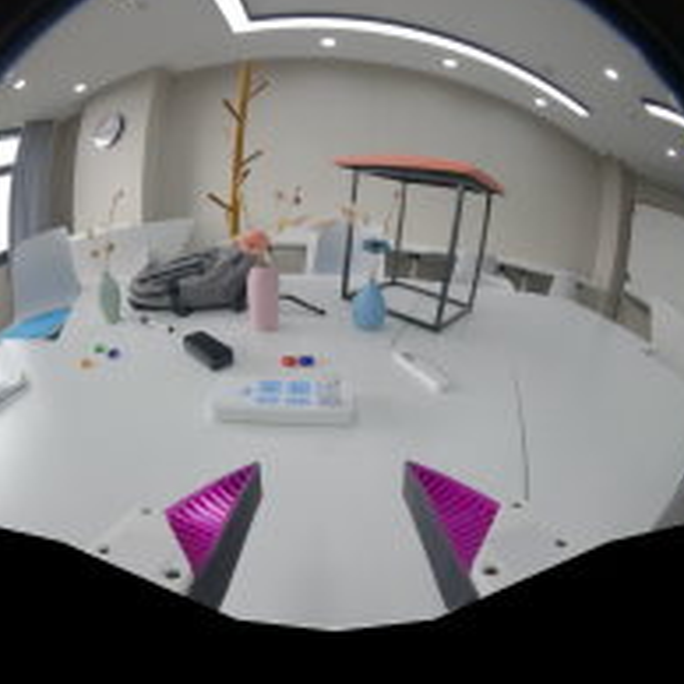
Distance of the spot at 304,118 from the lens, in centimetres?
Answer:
238.4cm
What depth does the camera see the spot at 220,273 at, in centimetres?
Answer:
80.8cm
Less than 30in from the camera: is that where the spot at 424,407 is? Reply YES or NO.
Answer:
YES
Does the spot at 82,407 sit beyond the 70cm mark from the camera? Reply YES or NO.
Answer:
NO
